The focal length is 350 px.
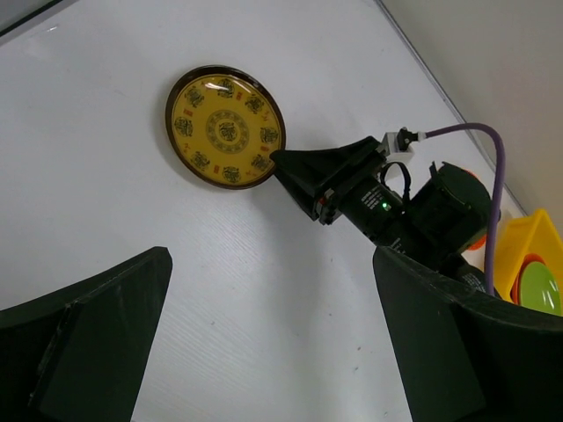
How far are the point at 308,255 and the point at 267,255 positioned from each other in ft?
0.20

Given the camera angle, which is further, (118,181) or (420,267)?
(118,181)

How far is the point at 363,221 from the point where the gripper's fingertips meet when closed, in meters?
0.24

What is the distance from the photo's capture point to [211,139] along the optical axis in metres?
0.40

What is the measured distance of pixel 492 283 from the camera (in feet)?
1.09

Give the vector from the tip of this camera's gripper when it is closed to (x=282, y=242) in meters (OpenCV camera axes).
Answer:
(0.004, 0.017, 0.287)

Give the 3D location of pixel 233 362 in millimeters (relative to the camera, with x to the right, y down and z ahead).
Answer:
(-57, 165, 386)

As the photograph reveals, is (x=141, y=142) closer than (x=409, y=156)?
Yes

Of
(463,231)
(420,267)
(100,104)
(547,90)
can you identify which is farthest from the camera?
(547,90)

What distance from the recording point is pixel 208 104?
1.320ft

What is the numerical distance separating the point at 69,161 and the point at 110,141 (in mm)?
43

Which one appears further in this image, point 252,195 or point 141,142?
point 252,195

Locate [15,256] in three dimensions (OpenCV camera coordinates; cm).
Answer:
(-23.5, 3.5, 29.8)

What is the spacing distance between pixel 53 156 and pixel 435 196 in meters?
0.36

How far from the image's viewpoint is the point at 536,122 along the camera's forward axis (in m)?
0.63

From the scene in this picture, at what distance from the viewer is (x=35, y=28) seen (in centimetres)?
32.7

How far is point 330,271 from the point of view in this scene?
46.9 centimetres

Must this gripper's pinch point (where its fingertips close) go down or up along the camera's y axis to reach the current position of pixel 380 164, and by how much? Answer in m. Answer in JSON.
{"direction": "up", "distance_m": 0.073}

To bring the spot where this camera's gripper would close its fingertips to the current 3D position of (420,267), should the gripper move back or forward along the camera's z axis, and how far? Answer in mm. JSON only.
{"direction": "back", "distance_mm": 34}

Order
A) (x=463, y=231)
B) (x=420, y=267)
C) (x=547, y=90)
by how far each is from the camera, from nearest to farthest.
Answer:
1. (x=420, y=267)
2. (x=463, y=231)
3. (x=547, y=90)

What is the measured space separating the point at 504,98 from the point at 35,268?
758 mm

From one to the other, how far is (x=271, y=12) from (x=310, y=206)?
0.28 m

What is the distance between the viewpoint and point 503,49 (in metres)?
0.57

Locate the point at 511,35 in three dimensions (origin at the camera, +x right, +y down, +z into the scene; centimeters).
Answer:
(36.7, -29.1, 54.9)

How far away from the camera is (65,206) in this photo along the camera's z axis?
32.1 cm

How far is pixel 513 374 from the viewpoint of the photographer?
0.200 ft

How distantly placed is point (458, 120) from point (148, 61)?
22.91 inches
